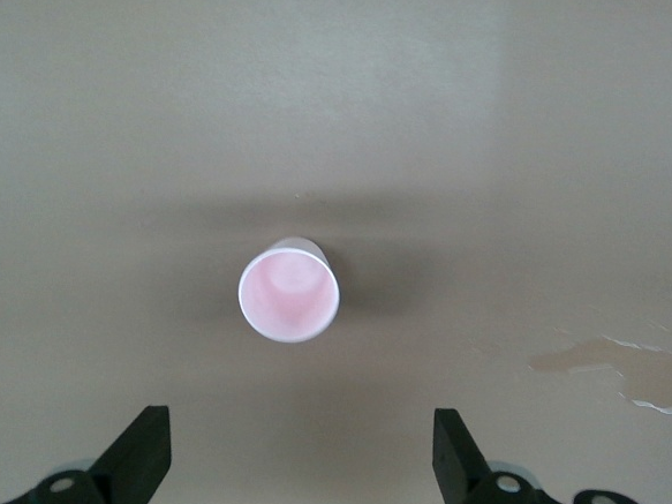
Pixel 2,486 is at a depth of 477 mm.
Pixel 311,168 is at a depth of 400 mm.
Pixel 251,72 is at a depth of 378 mm.
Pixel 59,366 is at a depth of 443 mm.
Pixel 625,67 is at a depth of 384 mm.
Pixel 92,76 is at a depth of 375 mm.
